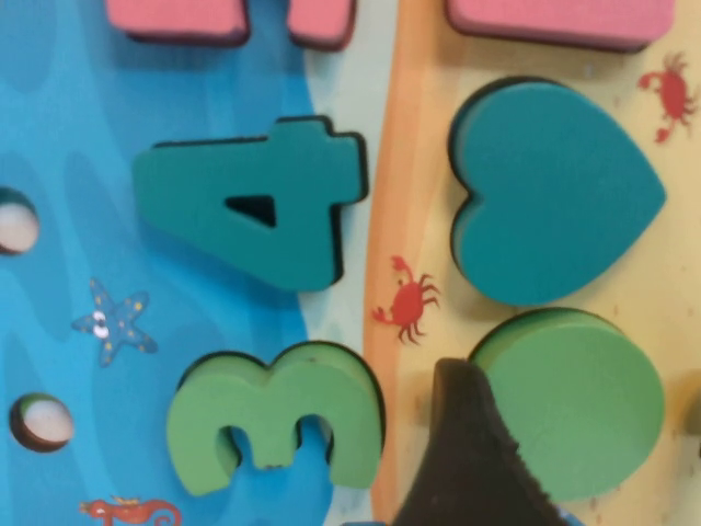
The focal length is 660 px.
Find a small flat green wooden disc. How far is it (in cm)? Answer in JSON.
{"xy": [574, 399], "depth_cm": 11.6}
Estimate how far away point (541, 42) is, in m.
0.110
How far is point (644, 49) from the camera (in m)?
0.111
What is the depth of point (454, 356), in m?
0.121
